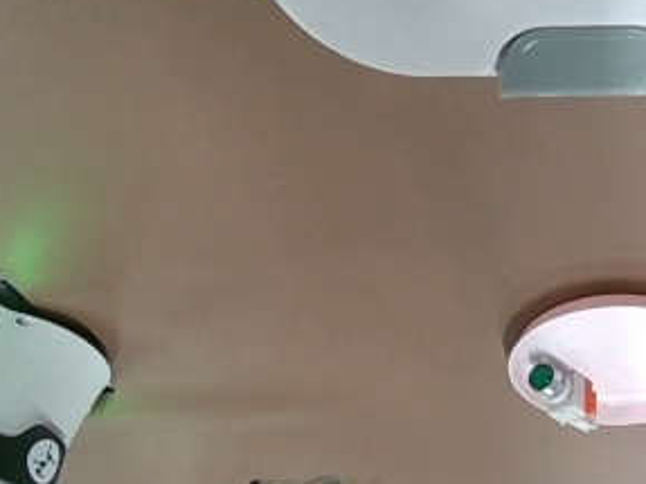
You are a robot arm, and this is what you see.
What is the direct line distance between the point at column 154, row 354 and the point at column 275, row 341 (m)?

About 0.121m, straight-line.

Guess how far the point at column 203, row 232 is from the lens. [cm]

Depth: 67.5cm.

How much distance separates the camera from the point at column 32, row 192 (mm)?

671mm.

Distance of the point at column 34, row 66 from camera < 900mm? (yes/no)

Yes.

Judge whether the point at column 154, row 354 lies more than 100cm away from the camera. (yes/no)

No.

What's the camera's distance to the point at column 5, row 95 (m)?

The camera is 0.599m from the point at column 5, row 95.

